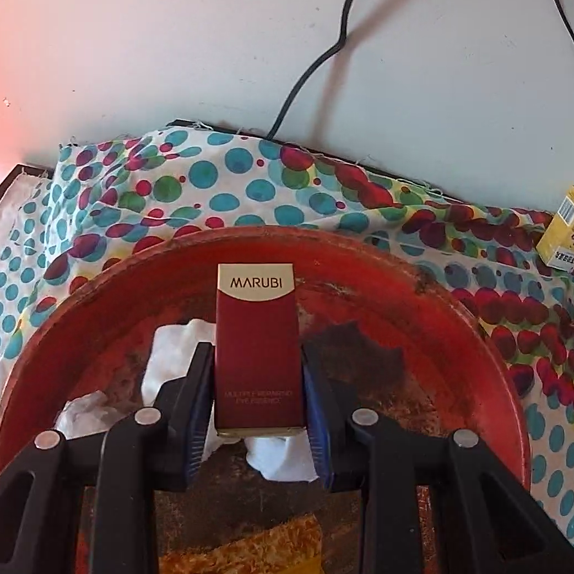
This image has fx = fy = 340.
check: width of the red box < 2.2 inches? Return a boolean.
=> true
Range to the red box? Use inches.
=> 4.0 inches
What is the true 3D distance from the red tray at (453, 321) to the red box at (258, 349)? Use inches.
=> 6.0 inches
